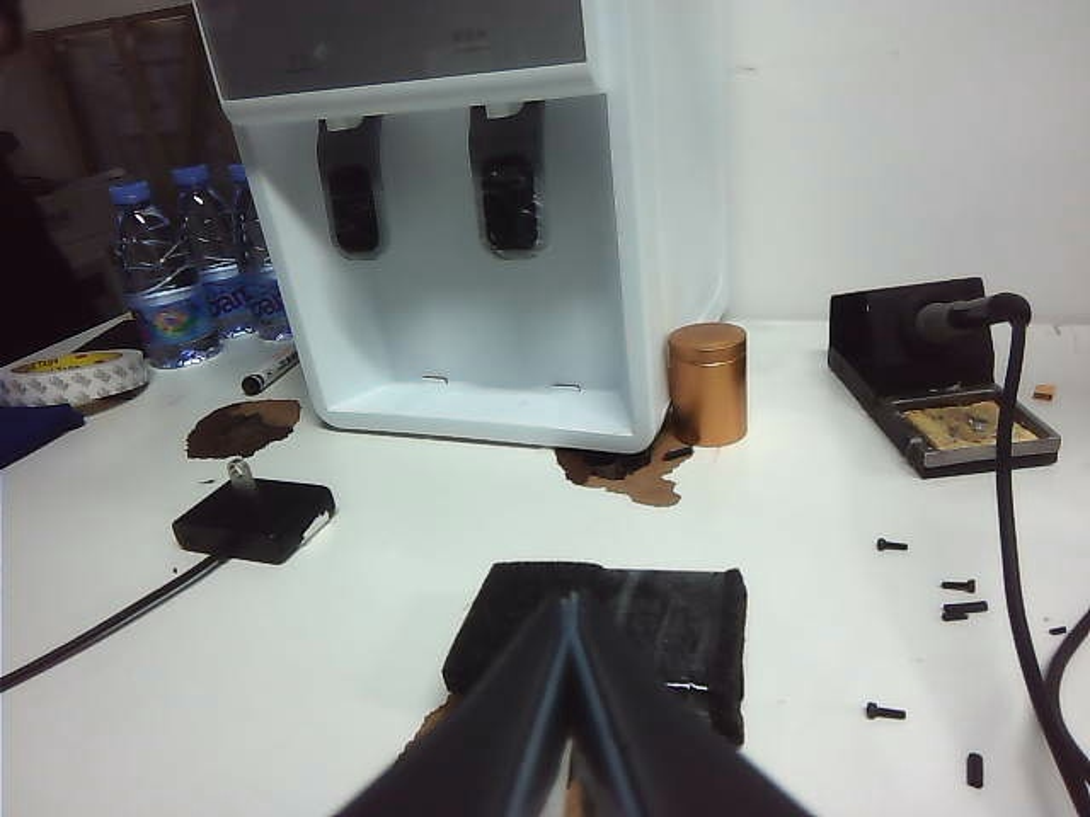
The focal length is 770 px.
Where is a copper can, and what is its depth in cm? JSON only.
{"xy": [705, 366], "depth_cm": 45.3}
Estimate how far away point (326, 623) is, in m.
0.37
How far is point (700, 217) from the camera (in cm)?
53.9
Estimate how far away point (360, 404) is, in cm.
54.4
